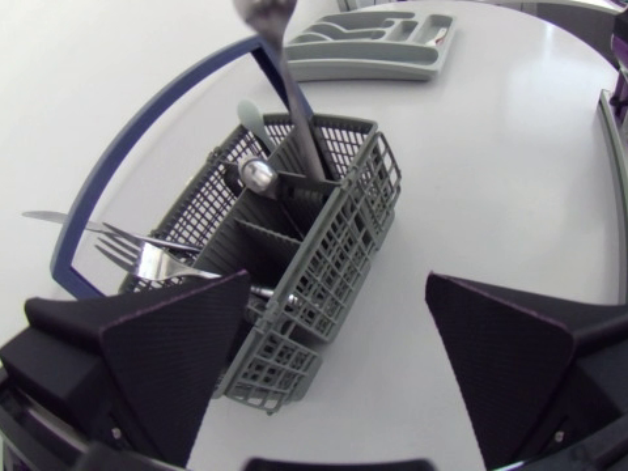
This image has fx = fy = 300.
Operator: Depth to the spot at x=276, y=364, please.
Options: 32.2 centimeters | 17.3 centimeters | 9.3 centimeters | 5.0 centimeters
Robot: 17.3 centimeters
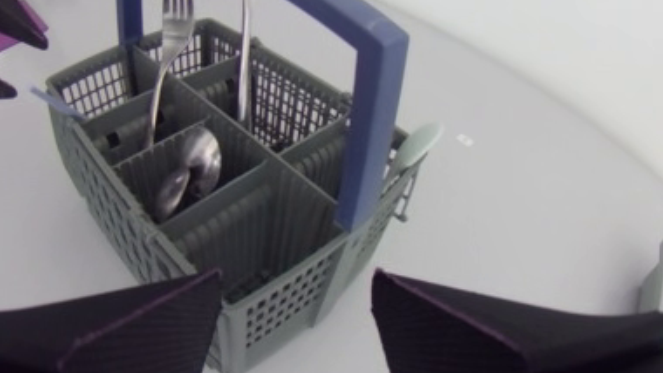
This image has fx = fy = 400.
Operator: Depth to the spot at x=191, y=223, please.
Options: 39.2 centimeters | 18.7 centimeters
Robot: 18.7 centimeters
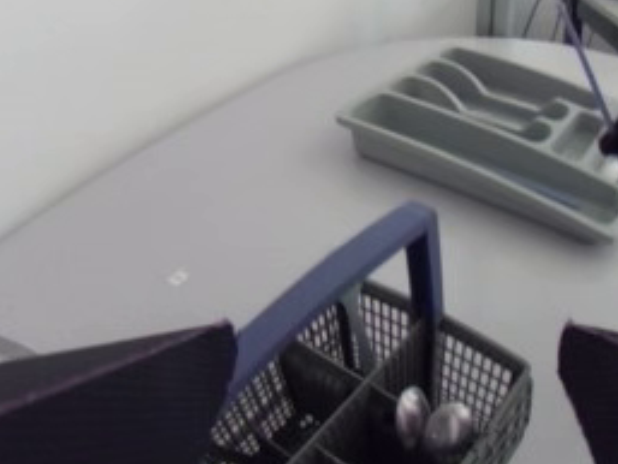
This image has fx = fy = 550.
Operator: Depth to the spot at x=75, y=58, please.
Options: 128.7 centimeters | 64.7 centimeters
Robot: 64.7 centimeters
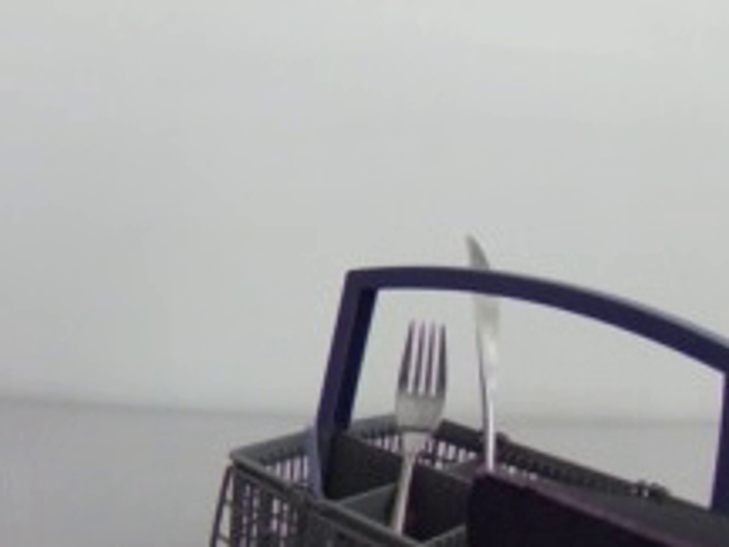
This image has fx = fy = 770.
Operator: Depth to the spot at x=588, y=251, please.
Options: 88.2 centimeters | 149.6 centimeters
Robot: 88.2 centimeters
